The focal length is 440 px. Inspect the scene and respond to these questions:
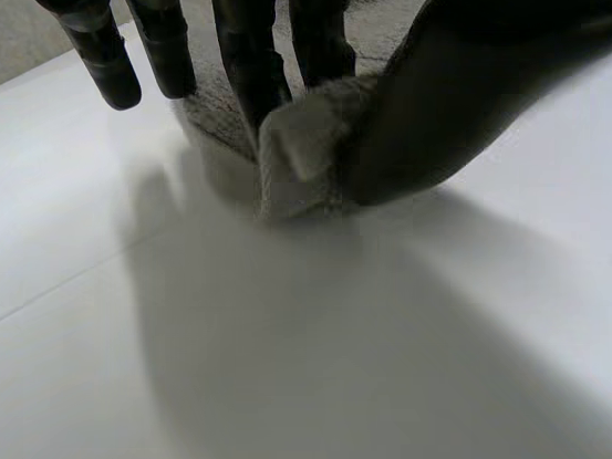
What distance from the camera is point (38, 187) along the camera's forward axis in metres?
0.21

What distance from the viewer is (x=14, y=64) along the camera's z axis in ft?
1.80

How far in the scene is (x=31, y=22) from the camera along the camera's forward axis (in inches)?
21.17

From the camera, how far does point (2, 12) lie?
0.52 m

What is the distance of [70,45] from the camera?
564mm

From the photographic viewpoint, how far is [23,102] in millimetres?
282

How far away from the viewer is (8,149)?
0.24 m

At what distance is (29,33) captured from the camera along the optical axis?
542mm
